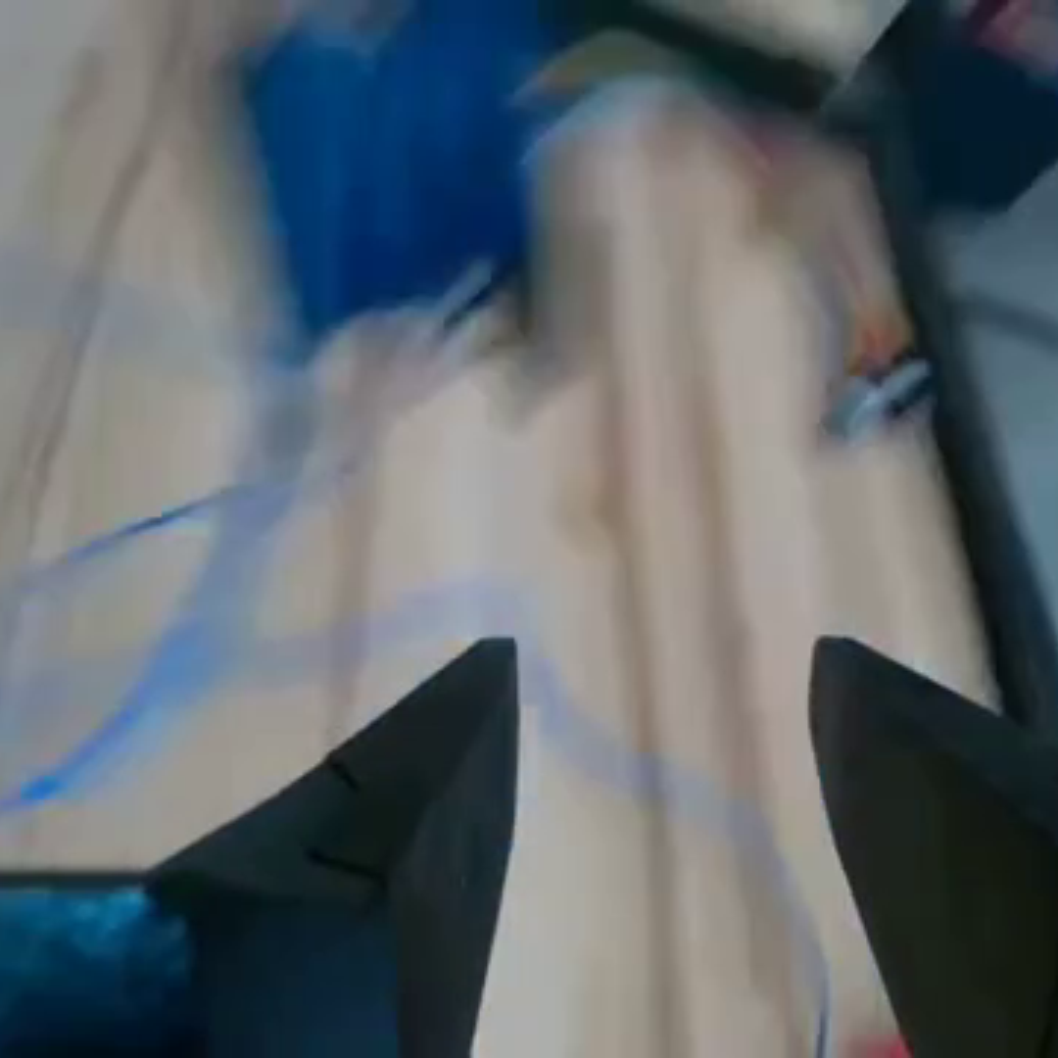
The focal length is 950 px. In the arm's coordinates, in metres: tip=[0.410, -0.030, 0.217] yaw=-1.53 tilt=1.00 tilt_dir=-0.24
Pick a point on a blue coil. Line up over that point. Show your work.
Blue coil: at (210, 624)
Going straight down, the gripper lands at: (316, 955)
Offset right in the image: about -0.051 m
Offset up in the image: about 0.096 m
Image right, in the arm's axes = (cos(yaw), sin(yaw)) = (cos(-1.53), sin(-1.53)) = (0.041, -0.999)
Image up, in the arm's axes = (-sin(yaw), cos(yaw)) = (0.999, 0.041)
Move = offset right * image right + offset up * image up = -0.051 * (0.041, -0.999) + 0.096 * (0.999, 0.041) = (0.094, 0.055) m
Target = tip + move = (0.410, -0.030) + (0.094, 0.055) = (0.504, 0.025) m
Length of the move = sqrt(0.094^2 + 0.055^2) = 0.109 m
Lined up before the move (within 0.02 m)? 0.109 >= 0.02, so no
